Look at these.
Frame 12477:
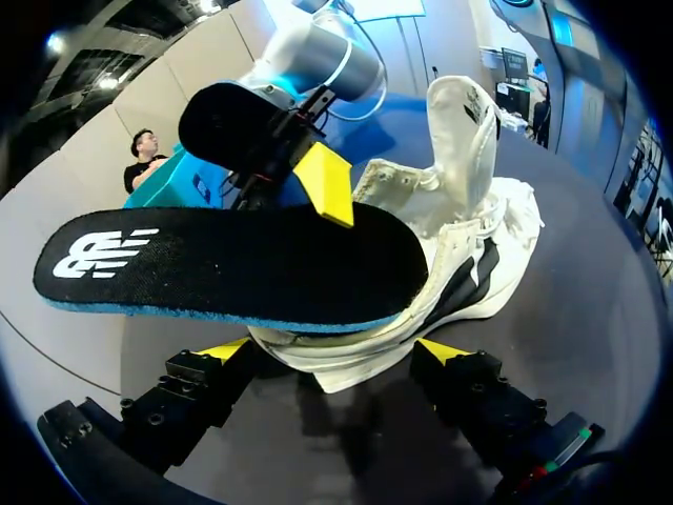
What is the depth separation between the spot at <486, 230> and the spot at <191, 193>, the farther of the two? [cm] About 17.8 cm.
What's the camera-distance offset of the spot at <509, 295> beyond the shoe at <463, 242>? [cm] About 4.6 cm.
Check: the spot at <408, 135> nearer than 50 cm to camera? Yes.
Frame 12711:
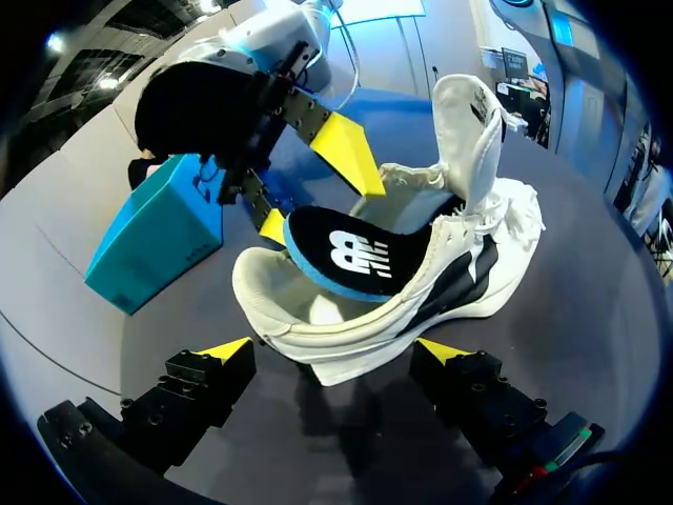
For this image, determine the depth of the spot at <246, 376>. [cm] About 8.9 cm.
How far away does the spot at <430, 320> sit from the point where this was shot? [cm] About 14.9 cm.
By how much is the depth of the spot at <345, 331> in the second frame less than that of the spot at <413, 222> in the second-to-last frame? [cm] 4.9 cm.
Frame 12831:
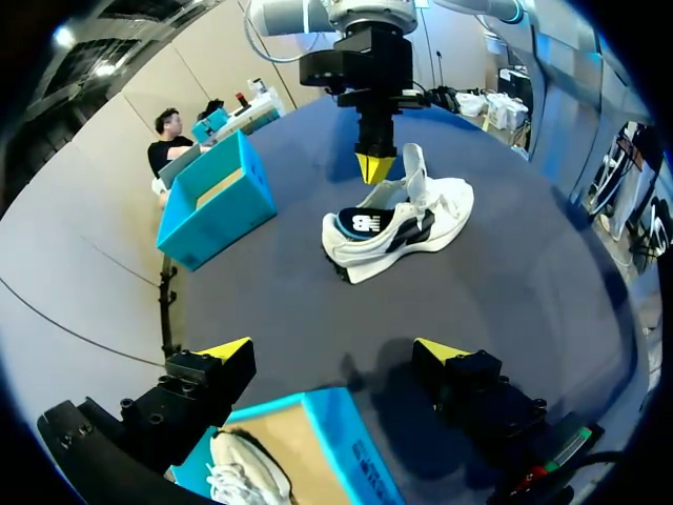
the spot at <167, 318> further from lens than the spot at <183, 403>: Yes.
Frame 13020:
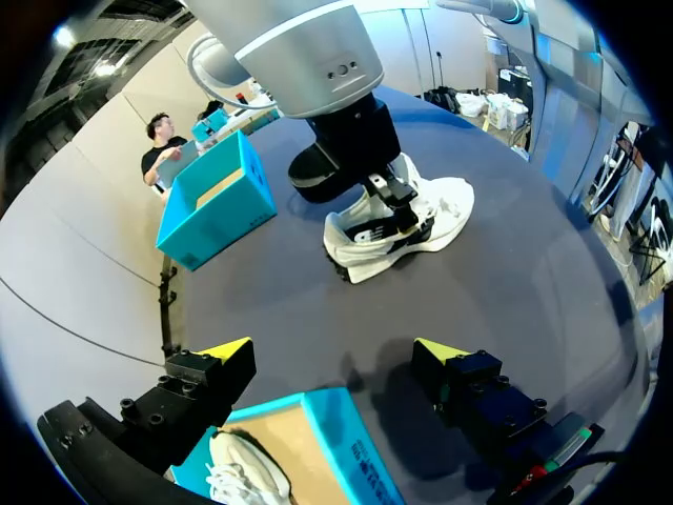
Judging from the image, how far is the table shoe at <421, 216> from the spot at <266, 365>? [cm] About 35.8 cm.
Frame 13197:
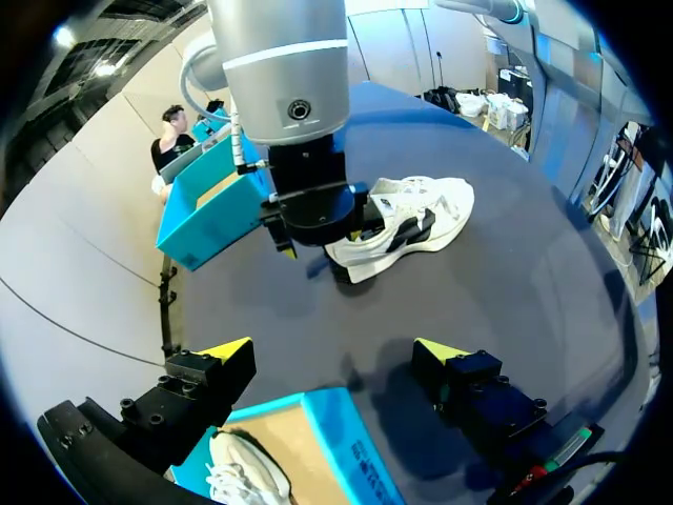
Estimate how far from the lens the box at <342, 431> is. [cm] About 19.0 cm.
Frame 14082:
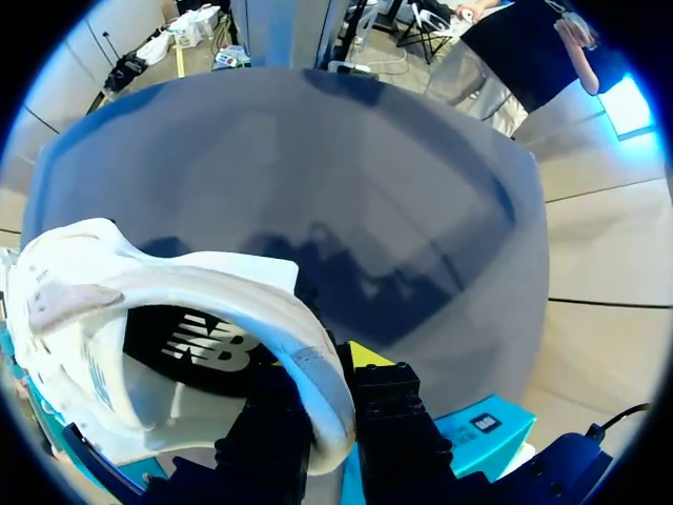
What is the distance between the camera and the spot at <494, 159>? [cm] About 36.8 cm.
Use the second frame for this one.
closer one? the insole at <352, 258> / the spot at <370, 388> The insole at <352, 258>.
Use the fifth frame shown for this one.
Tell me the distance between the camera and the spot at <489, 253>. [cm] About 32.1 cm.
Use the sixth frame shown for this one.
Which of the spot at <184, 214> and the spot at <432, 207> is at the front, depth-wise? The spot at <184, 214>.
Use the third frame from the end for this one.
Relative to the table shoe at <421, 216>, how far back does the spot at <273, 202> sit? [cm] About 24.1 cm.
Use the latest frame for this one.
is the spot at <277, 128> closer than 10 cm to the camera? No.
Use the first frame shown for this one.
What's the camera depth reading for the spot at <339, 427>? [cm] About 14.4 cm.
